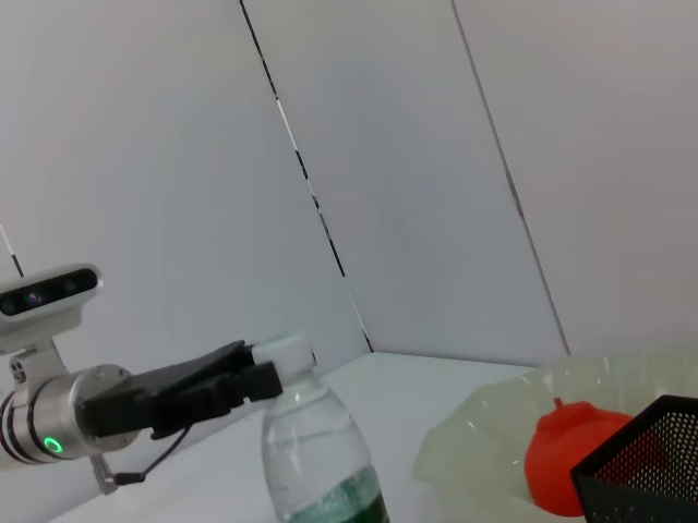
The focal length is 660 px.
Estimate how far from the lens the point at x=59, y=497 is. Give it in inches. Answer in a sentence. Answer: The z-distance from the camera to the point at x=59, y=497 is 33.0 inches.
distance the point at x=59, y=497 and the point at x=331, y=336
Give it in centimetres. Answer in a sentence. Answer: The distance of the point at x=59, y=497 from the point at x=331, y=336 is about 42.1 centimetres.
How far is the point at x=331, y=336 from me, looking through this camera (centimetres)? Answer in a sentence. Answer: The camera is separated from the point at x=331, y=336 by 101.9 centimetres.
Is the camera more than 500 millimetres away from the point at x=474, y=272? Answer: Yes
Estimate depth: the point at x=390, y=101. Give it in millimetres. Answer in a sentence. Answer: The camera is separated from the point at x=390, y=101 by 769 millimetres.
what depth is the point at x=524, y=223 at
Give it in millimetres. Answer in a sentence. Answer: The z-distance from the camera to the point at x=524, y=223 is 664 millimetres.
